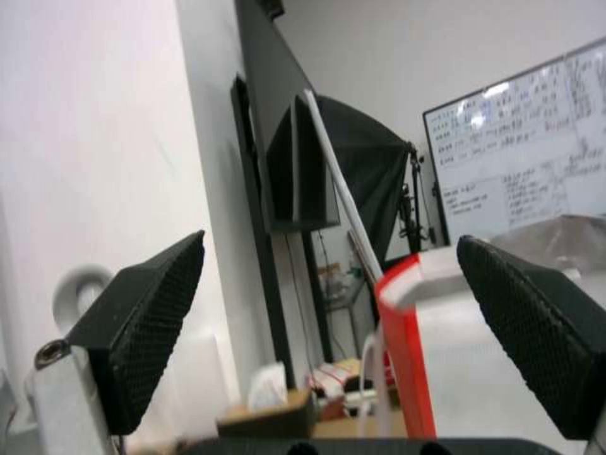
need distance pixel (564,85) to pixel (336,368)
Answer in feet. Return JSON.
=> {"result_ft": 7.1}
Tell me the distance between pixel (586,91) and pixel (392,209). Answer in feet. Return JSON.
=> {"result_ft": 6.0}
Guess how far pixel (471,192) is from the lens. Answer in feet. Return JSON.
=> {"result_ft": 7.4}
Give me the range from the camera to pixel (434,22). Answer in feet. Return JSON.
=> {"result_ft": 8.1}
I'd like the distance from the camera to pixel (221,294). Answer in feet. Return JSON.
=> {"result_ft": 2.8}
